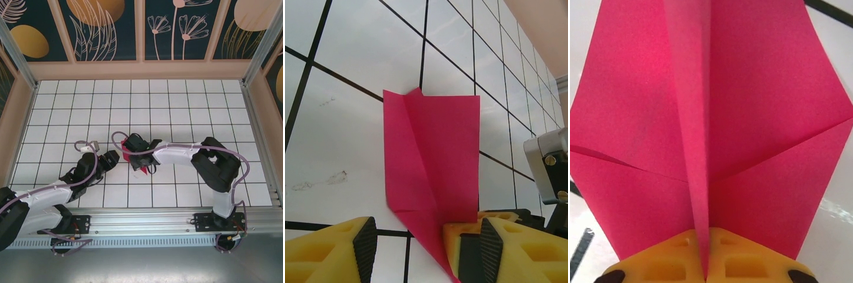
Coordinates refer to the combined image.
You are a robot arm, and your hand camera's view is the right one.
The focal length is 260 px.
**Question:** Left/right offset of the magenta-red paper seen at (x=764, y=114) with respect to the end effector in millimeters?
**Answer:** 21 millimetres right

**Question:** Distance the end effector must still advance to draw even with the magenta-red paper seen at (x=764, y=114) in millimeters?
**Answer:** around 19 millimetres

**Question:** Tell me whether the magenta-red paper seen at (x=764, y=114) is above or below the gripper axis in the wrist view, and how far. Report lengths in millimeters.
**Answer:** 42 millimetres up

